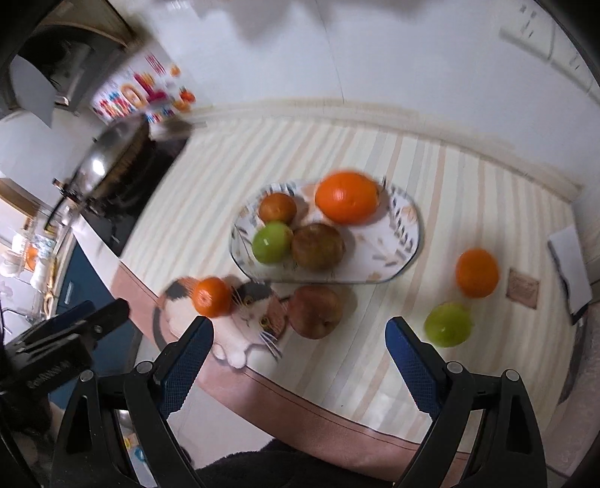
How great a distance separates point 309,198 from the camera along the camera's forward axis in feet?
1.183

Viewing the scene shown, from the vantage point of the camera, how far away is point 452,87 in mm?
234

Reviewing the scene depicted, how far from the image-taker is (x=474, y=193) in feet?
0.963

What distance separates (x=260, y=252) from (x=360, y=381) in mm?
217

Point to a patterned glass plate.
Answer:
(407, 240)

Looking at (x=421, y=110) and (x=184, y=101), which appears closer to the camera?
(x=421, y=110)

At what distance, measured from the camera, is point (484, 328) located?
0.749 feet

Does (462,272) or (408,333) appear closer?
(408,333)

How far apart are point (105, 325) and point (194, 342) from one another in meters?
0.093

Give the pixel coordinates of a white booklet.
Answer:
(570,266)

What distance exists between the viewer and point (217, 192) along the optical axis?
1.474ft

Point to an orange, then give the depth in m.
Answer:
(212, 296), 0.310 m

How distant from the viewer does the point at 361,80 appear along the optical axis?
314 mm

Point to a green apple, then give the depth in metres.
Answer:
[448,324], 0.212 metres

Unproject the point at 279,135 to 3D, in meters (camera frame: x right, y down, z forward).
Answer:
(-0.042, -0.261, 0.459)

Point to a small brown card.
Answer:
(522, 288)

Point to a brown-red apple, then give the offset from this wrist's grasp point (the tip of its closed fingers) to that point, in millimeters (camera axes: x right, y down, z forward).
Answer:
[315, 311], offset (17, 25, 119)

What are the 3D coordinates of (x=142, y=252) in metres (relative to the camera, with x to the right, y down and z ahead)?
(-0.375, -0.006, 0.465)

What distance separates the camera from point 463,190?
302 mm

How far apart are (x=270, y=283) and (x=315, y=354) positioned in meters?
0.122

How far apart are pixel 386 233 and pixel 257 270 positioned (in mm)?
193

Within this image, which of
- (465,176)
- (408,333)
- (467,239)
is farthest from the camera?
(465,176)

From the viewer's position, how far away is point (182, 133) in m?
0.613
